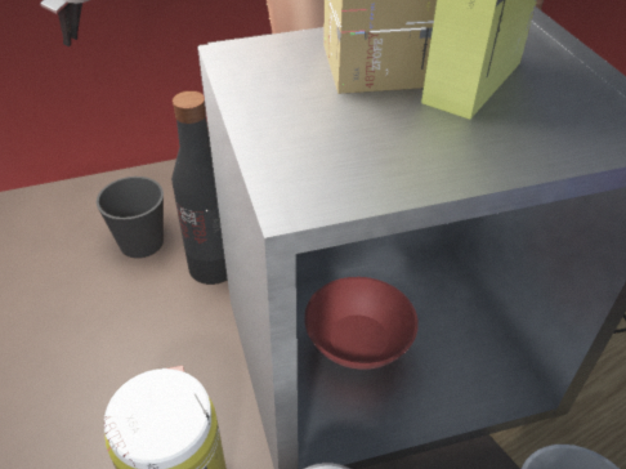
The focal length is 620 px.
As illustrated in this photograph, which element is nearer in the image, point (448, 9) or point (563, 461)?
point (448, 9)

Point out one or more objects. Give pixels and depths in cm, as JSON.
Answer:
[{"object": "jar", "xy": [168, 451], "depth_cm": 43.6}, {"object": "bowl", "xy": [361, 322], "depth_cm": 66.4}, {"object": "bottle", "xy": [197, 192], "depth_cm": 63.2}, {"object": "cup", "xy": [133, 202], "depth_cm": 77.1}]

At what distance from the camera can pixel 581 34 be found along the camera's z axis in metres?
2.59

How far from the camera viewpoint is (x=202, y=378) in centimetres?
63.6

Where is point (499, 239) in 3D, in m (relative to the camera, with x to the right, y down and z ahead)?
(0.188, 0.005, 0.642)

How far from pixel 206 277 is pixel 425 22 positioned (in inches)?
16.20

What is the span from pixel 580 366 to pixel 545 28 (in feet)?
0.94

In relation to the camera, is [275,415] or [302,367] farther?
[302,367]

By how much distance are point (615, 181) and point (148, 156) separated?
1753 mm

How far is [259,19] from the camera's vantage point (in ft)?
8.81

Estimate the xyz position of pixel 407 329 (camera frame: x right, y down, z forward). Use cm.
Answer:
(9.6, 9.6, 63.6)

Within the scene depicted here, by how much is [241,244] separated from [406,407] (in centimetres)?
25.2

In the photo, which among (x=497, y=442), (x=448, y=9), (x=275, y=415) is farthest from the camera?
(x=497, y=442)

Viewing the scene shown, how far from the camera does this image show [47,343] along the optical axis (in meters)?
0.66

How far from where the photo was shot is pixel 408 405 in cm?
59.8

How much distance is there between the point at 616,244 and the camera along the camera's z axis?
476 millimetres

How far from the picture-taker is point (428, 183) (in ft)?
1.21

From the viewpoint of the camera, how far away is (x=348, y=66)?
427 millimetres
